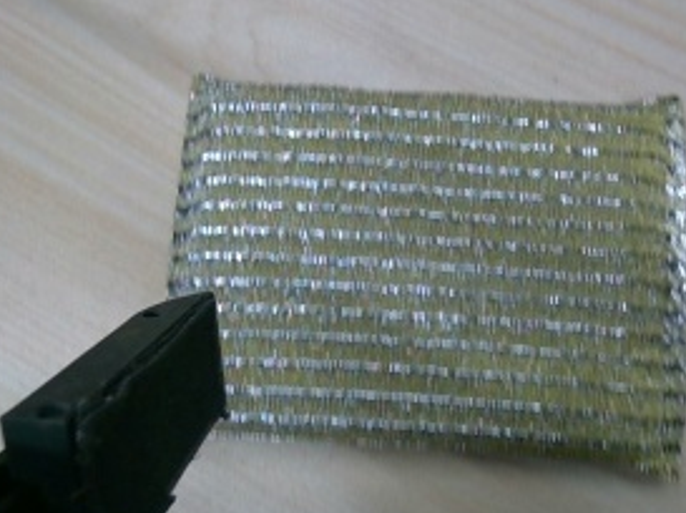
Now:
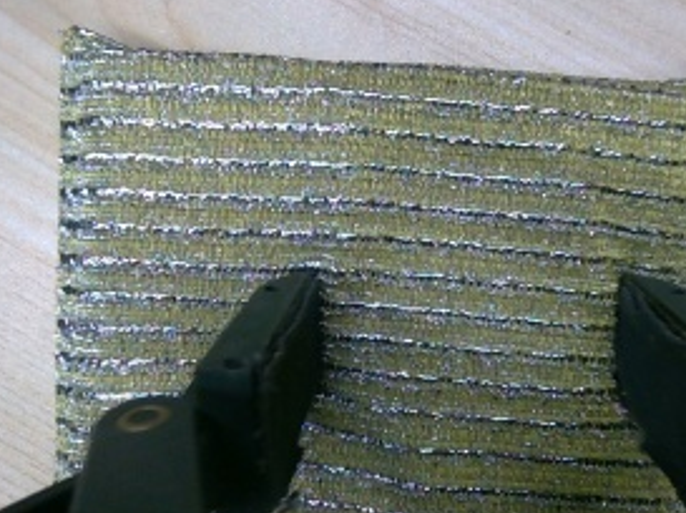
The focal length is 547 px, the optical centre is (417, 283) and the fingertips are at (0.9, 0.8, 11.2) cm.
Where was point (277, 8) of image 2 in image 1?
[339, 61]
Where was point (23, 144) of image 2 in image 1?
[137, 154]
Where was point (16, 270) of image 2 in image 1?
[123, 249]
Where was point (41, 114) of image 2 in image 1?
[154, 134]
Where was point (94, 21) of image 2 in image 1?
[202, 69]
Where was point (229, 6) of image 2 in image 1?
[302, 59]
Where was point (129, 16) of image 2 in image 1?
[227, 65]
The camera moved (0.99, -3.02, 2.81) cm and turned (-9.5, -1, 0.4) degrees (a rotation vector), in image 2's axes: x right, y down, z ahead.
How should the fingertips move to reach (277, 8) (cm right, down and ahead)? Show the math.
In image 1: (339, 61)
Lens distortion: small
Without the rotation = (339, 61) rotated by (9.5, 1, -0.4) degrees = (340, -52)
Parallax in x = 340 − 277 = 63 px
Pixels from centre = 340 − 417 = -77 px
Depth = (focal length × move right − pixels from centre × move ahead) / parallax = (547 × 0.99 − (-77) × 2.81) / 63 = (541.53 − (-216.37)) / 63 = 757.9 / 63 = 12.0 cm
Right of the camera = (x − centre x) × depth / focal length = (277 − 417) × 12.0 / 547 = -3.1 cm
Down from the camera = (y − centre y) × depth / focal length = (8 − 283) × 12.0 / 547 = -6.0 cm
Offset = (right, down, depth) − fingertips = (-3.1, -6.0, 12.0) − (0.9, 0.8, 11.2) = (-4.0, -6.8, 0.8) cm
If I closed now, would that point be between the fingertips? no
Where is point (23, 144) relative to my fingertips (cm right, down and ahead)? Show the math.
In image 1: (137, 154)
Lens distortion: small
Without the rotation = (137, 154) rotated by (9.5, 1, -0.4) degrees = (133, 57)
Parallax in x = 133 − 23 = 110 px
Pixels from centre = 133 − 417 = -284 px
Depth = (focal length × move right − pixels from centre × move ahead) / parallax = (547 × 0.99 − (-284) × 2.81) / 110 = (541.53 − (-798.04)) / 110 = 1339.57 / 110 = 12.2 cm
Right of the camera = (x − centre x) × depth / focal length = (23 − 417) × 12.2 / 547 = -8.8 cm
Down from the camera = (y − centre y) × depth / focal length = (144 − 283) × 12.2 / 547 = -3.1 cm
Offset = (right, down, depth) − fingertips = (-8.8, -3.1, 12.2) − (0.9, 0.8, 11.2) = (-9.7, -3.9, 1.0) cm
If I closed now, would that point be between the fingertips? no
